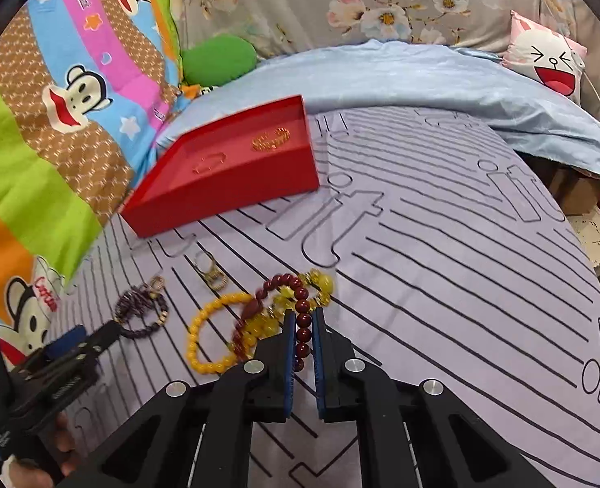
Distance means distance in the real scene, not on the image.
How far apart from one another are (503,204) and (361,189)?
5.66 inches

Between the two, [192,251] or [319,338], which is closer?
[319,338]

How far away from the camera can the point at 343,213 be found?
22.0 centimetres

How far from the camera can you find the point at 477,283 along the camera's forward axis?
0.141 m

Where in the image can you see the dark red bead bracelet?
(298,307)

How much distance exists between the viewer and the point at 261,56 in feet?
3.184

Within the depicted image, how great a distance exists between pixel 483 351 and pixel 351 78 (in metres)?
0.559

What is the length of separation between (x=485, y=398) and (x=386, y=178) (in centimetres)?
21.4

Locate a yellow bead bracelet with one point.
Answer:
[211,336]

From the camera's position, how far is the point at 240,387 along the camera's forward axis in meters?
0.062

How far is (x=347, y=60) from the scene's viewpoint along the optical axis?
0.677 metres

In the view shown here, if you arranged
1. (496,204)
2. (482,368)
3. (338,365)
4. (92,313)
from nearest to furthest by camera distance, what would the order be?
(338,365) → (482,368) → (496,204) → (92,313)

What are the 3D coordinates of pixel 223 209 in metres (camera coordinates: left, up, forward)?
(0.083, 0.038, 0.262)

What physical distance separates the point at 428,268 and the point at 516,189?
0.504 ft

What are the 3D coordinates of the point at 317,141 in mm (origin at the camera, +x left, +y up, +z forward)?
(-25, 144, 333)

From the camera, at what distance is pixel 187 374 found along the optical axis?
0.502ft

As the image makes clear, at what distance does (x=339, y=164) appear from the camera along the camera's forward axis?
278mm

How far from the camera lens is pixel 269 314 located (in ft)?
0.510

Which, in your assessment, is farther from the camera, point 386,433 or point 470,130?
point 470,130
